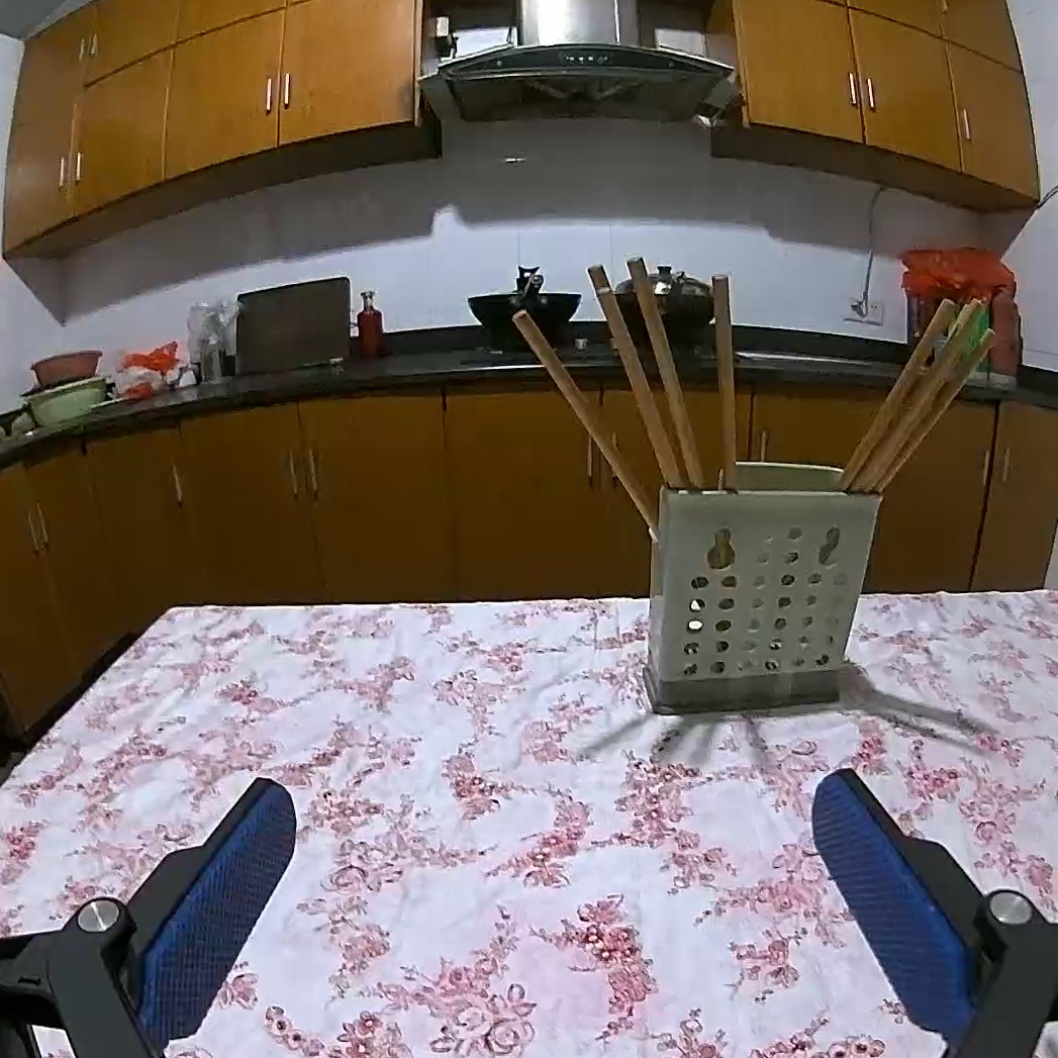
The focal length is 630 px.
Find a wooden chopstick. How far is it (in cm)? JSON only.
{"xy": [620, 343], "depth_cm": 26.9}
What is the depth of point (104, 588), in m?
1.572
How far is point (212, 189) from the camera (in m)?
1.510
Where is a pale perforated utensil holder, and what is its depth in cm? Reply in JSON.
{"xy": [761, 567], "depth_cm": 34.2}
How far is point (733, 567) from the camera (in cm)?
34.2
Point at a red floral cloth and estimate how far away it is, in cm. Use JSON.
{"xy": [554, 972], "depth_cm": 21.9}
